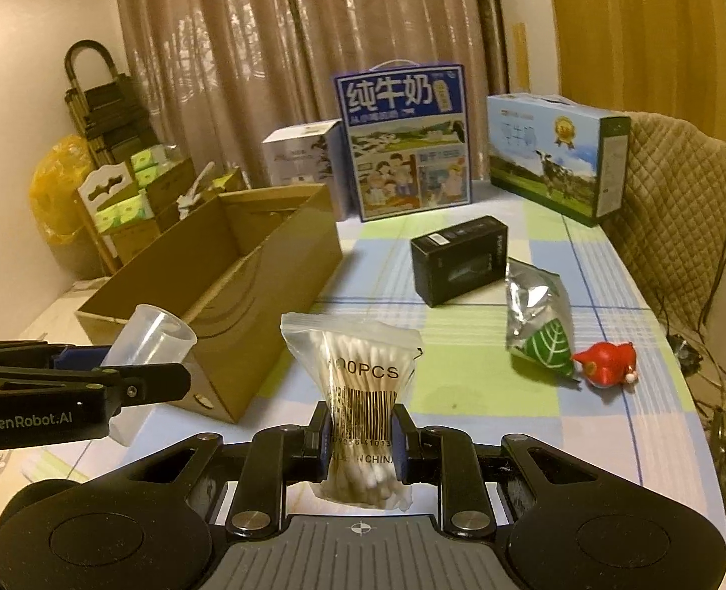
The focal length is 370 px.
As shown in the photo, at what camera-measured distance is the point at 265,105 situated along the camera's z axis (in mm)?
1604

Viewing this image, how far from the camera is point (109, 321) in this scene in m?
0.33

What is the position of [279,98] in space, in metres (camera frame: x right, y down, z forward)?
(-0.397, -0.950, 1.593)

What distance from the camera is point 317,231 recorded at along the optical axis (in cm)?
51.4

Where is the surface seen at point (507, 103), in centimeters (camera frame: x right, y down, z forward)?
(28.3, -38.2, 63.3)

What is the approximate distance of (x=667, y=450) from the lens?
0.24 metres

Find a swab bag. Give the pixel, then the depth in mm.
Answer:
(361, 402), 133 mm

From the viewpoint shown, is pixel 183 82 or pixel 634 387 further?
pixel 183 82

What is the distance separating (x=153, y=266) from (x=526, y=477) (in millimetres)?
539

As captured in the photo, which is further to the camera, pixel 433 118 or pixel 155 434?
pixel 433 118

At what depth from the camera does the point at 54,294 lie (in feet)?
4.47

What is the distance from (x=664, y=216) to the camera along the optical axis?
0.65 metres

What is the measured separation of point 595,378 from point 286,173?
2.033ft

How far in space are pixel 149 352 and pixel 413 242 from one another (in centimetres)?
34.8

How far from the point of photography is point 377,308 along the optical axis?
491 millimetres

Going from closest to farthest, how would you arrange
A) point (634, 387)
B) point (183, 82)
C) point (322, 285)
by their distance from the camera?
point (634, 387) → point (322, 285) → point (183, 82)

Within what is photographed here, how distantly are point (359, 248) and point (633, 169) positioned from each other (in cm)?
63.4

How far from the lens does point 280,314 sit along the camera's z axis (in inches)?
17.13
